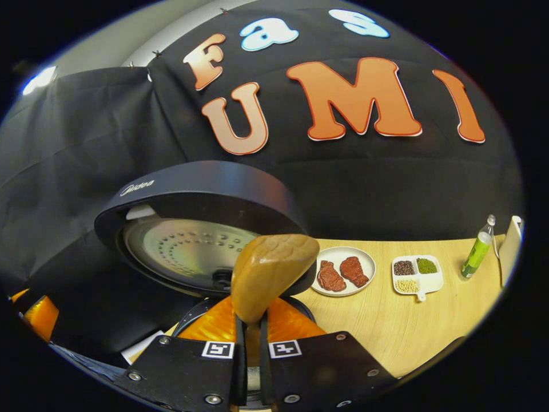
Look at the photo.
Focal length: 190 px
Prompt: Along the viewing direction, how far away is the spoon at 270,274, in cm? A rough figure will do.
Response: 8 cm

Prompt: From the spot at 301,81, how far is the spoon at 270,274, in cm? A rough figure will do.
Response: 61 cm

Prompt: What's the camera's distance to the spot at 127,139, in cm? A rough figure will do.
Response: 64 cm

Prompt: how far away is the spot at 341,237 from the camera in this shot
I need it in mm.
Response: 670 mm

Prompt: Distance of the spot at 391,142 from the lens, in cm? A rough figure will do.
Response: 44 cm

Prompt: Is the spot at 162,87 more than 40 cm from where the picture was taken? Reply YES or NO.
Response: YES

